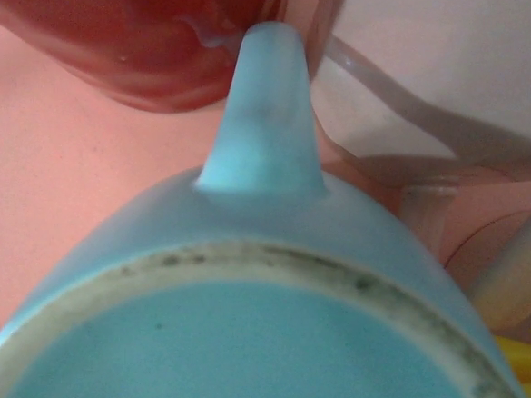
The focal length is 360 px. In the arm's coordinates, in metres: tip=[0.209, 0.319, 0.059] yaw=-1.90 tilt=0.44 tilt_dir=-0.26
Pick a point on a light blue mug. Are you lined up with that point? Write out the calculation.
Light blue mug: pixel (253, 291)
Where the gripper would land: (258, 300)
Offset right in the picture ≈ 0.002 m
Offset up in the picture ≈ 0.025 m
Picture right, in the arm's axes = (cos(yaw), sin(yaw)) = (cos(-1.90), sin(-1.90)) = (-0.323, -0.946)
Picture up, in the arm's axes = (-sin(yaw), cos(yaw)) = (0.946, -0.323)
Move = offset right · picture right + offset up · picture up = 0.002 · (-0.323, -0.946) + 0.025 · (0.946, -0.323) = (0.023, -0.010) m
Goal = tip + move = (0.209, 0.319) + (0.023, -0.010) = (0.232, 0.309) m
Distance to move = √(0.023² + (-0.010)²) = 0.025 m
Lined up (within 0.02 m)? 0.025 ≥ 0.02, so no
